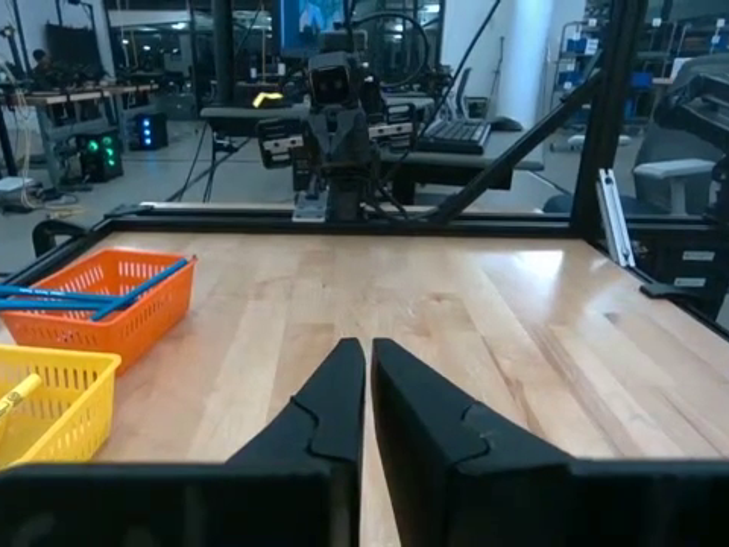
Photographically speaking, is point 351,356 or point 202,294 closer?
point 351,356

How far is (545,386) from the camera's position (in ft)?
1.335

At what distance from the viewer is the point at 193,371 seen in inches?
15.78

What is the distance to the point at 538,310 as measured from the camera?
53.6 cm

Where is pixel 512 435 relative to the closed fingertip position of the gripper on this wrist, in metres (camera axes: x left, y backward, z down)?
(-0.018, 0.044, 0.001)

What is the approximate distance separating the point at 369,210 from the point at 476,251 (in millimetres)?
181

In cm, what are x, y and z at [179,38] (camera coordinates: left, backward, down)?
(201.9, -521.3, -256.5)

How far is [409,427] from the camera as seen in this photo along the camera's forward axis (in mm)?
76

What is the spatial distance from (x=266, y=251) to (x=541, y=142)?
0.417 meters

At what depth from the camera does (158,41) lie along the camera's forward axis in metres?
5.106

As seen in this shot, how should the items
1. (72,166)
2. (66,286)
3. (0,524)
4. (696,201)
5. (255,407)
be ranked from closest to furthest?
1. (0,524)
2. (255,407)
3. (66,286)
4. (696,201)
5. (72,166)

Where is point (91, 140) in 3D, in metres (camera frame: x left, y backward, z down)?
(2.615, -4.499, -1.275)

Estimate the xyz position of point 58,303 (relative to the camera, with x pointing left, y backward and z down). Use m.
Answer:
(0.259, -0.394, 0.025)

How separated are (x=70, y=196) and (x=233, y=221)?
404.0cm

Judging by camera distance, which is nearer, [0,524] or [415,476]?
[0,524]

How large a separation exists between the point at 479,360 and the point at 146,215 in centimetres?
59.8

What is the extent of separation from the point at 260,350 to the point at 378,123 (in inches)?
11.76

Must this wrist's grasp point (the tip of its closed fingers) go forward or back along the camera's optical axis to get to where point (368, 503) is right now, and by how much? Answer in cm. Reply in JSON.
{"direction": "forward", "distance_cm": 17.6}

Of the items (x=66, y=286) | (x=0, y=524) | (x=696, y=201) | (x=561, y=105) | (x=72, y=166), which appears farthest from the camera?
(x=72, y=166)

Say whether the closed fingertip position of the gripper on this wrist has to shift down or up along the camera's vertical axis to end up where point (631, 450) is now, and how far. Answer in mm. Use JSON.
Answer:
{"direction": "down", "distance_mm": 99}

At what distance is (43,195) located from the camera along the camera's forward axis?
401.7 centimetres

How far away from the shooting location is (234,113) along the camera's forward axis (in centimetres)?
114.3

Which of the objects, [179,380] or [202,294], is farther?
[202,294]

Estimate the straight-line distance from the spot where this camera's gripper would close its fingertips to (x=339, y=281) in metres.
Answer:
0.477

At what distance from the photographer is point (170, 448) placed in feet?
1.037

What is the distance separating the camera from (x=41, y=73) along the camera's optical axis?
161.33 inches
